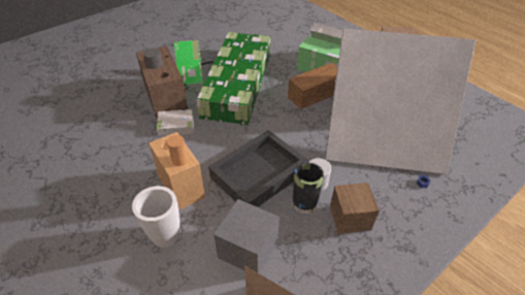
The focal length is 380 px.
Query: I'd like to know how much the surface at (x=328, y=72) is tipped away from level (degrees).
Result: approx. 1 degree
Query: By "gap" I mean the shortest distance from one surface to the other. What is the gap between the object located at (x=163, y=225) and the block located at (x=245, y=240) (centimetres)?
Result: approx. 5 cm
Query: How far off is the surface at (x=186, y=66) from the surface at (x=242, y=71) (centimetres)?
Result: approx. 11 cm
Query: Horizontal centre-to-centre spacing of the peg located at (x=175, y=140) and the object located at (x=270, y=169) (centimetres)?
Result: approx. 10 cm
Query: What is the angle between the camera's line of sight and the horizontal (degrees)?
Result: approx. 45 degrees
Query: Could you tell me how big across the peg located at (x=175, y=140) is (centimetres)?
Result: approx. 2 cm
